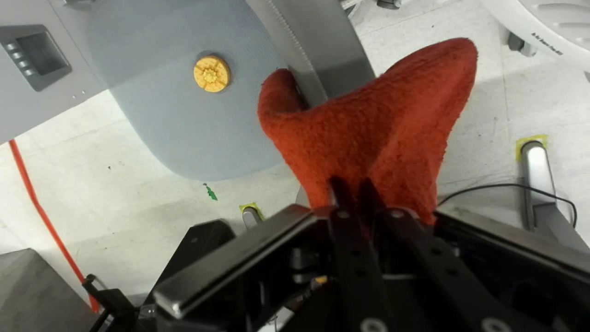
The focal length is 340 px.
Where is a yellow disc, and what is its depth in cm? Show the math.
Location: (212, 69)
Edges: (193, 73), (229, 73)
Span in pixels = 229 - 193 = 36 px
True span: about 7.5 cm
Depth = focal length * true span / span in pixels = 340 * 7.5 / 36 = 70.8 cm
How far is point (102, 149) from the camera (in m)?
1.464
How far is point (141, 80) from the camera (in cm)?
74.9
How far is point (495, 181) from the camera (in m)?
1.214
